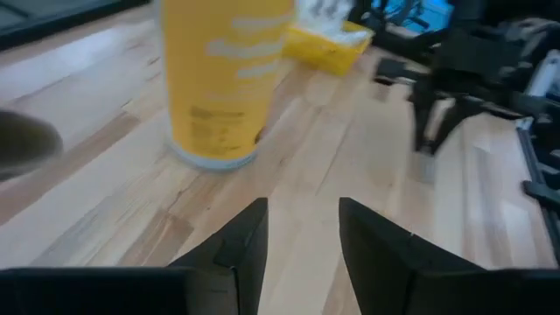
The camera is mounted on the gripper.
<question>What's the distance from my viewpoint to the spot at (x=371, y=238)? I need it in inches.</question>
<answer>Approximately 3.0 inches</answer>
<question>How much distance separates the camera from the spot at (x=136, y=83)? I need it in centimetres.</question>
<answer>Approximately 37.6 centimetres</answer>
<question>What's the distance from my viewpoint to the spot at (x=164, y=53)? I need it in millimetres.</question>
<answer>Approximately 224 millimetres</answer>
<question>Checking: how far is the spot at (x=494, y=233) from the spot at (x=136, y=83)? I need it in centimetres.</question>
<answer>Approximately 48.6 centimetres</answer>
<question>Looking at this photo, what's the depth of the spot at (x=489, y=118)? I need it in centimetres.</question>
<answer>Approximately 51.5 centimetres</answer>
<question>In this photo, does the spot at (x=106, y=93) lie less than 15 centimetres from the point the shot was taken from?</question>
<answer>No</answer>
